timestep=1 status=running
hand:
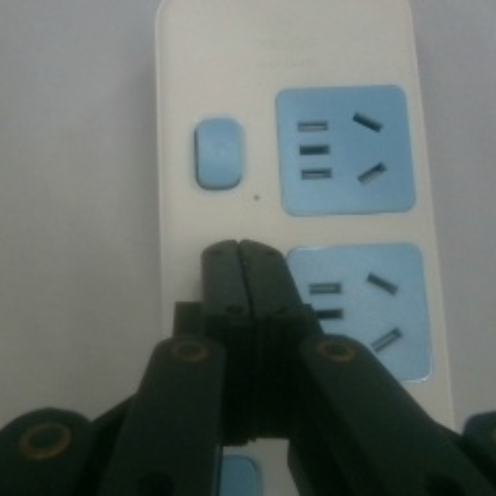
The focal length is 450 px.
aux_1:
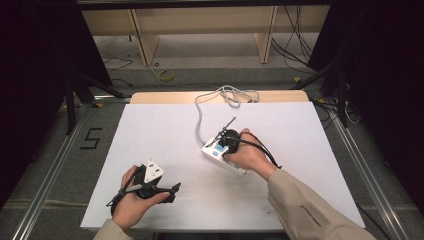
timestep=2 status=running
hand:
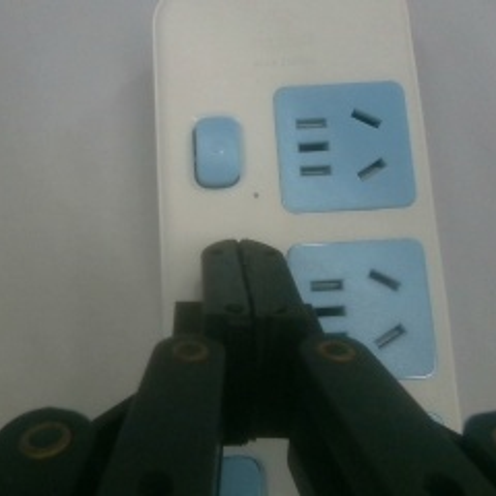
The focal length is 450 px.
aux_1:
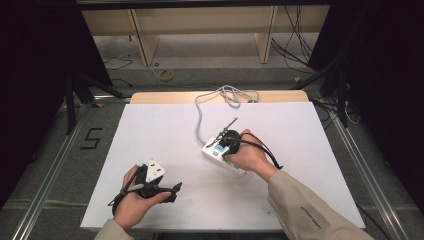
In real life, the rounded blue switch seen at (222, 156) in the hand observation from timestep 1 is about 2 cm long.
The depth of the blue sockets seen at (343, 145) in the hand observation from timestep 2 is 12 cm.
